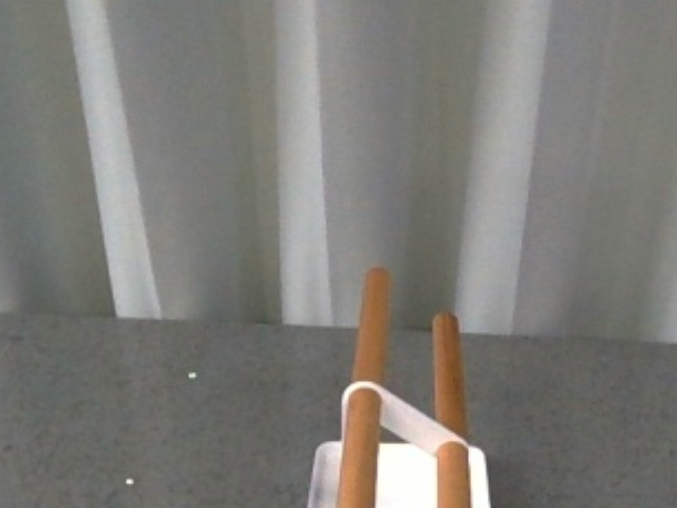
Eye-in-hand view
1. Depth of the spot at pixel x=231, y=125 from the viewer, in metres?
0.699 metres from the camera.
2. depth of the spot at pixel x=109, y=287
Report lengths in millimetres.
Estimated at 769 millimetres.
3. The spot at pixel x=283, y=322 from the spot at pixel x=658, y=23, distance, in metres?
Around 0.373 metres, point to point.
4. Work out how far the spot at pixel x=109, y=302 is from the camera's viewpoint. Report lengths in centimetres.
About 77.5 centimetres.
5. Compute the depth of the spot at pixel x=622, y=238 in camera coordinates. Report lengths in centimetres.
Around 70.2 centimetres.
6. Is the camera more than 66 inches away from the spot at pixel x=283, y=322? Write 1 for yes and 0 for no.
0
